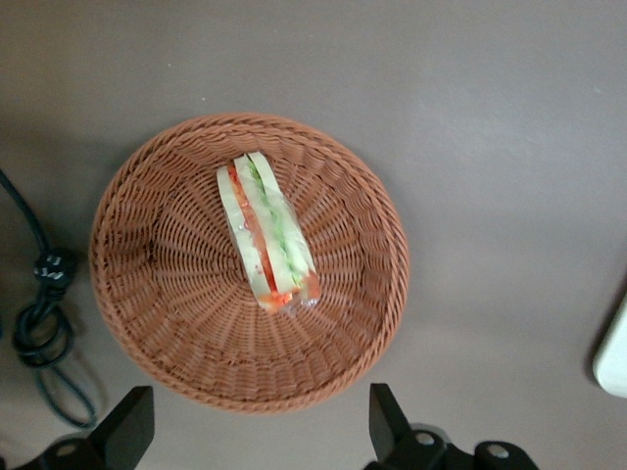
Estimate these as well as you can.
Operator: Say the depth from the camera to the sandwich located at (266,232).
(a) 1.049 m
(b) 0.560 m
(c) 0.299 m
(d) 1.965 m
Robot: c
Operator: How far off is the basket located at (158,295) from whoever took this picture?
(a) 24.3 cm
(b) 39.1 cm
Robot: b
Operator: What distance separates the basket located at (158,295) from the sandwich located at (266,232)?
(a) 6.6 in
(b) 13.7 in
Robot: a
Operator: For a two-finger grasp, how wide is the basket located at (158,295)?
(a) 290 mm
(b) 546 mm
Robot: a
